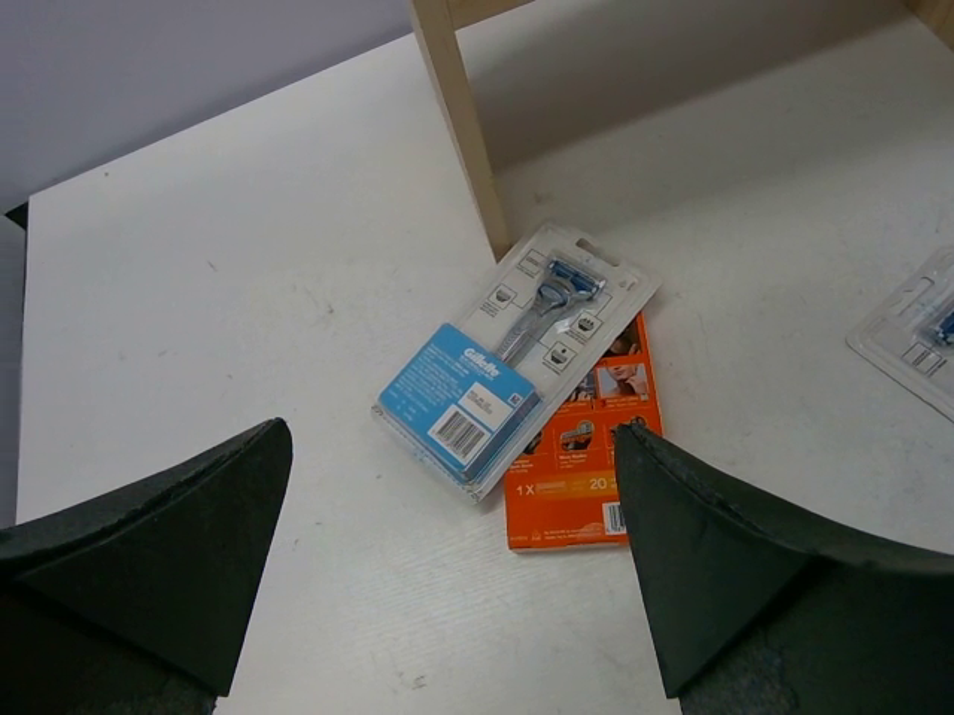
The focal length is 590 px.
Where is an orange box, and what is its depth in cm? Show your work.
Pixel: (561, 483)
Opposite edges: (552, 548), (623, 333)
Apparent size = sqrt((623 - 552)^2 + (548 - 333)^2) = 226 px
Real size: about 14.3 cm
Depth = focal length * real size / apparent size = 590 * 14.3 / 226 = 37.3 cm
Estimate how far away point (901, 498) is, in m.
0.332
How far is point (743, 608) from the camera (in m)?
0.079
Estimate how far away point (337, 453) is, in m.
0.419
